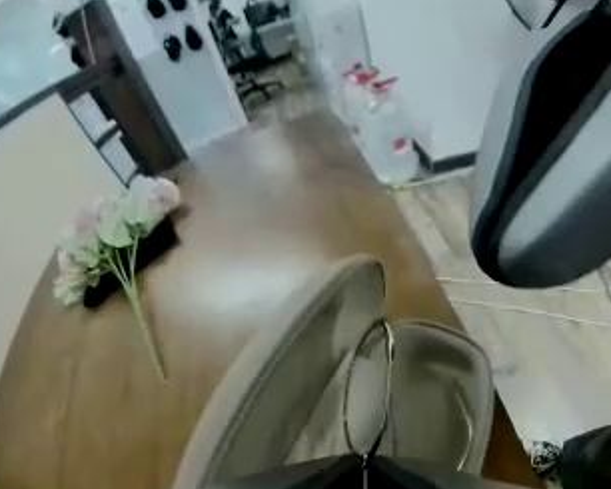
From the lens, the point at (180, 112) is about 307.9 centimeters away.
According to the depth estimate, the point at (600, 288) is 81.8 centimeters from the camera.
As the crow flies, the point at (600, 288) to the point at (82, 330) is 147.3 centimeters.
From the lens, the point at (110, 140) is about 102.0 centimeters away.
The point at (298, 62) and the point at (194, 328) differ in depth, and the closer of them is the point at (194, 328).
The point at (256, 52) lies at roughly 384.8 centimeters from the camera.
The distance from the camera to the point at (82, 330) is 32.6 centimeters.
